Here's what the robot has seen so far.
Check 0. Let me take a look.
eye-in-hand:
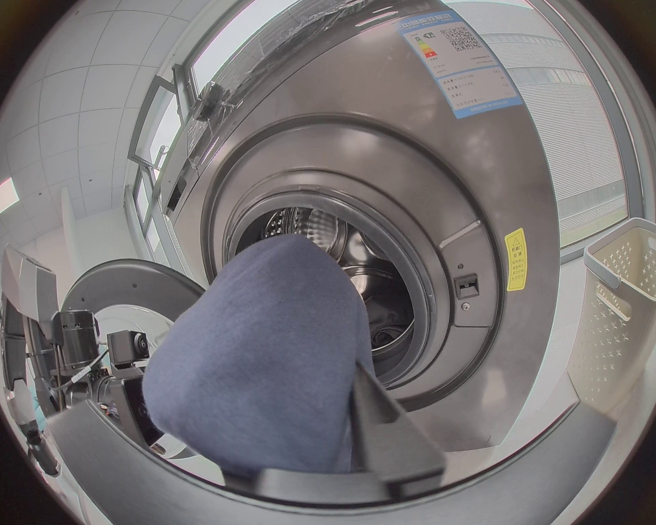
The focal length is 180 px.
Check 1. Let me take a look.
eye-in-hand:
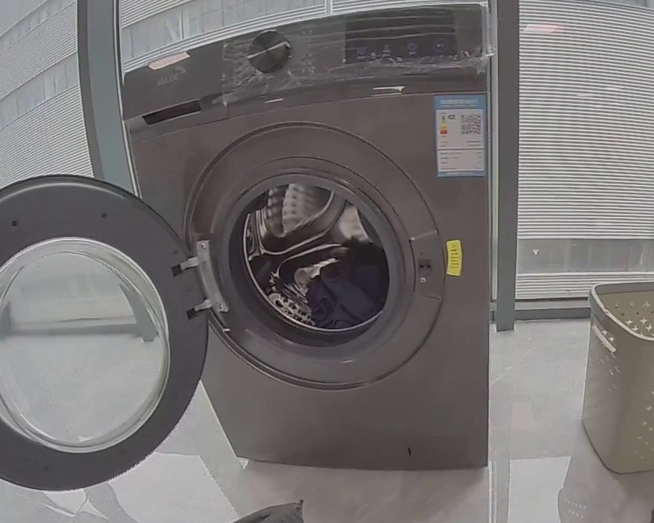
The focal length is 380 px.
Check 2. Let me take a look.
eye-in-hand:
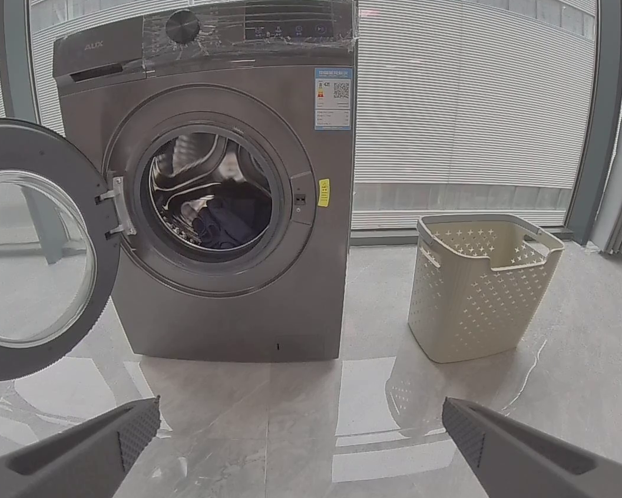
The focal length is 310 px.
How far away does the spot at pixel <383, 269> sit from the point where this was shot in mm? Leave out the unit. 1265
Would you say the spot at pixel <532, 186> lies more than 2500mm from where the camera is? No
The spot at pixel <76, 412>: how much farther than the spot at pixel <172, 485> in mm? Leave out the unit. 110
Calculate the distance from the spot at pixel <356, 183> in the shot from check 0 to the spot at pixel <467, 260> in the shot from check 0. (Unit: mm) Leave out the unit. 120
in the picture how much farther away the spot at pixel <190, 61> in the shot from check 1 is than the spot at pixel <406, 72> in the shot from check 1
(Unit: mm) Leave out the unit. 100
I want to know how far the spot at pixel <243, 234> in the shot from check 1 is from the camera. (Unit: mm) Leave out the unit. 665
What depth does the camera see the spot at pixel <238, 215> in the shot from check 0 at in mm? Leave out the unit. 225
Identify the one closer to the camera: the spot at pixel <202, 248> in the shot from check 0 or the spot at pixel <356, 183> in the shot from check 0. spot at pixel <356, 183> in the shot from check 0
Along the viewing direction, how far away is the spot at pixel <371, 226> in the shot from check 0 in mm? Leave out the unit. 157
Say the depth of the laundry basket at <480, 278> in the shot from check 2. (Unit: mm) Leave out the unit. 657
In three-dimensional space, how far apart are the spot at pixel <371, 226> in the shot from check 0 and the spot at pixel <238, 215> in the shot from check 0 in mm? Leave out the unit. 178
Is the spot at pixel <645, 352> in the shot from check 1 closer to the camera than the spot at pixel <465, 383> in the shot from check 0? No
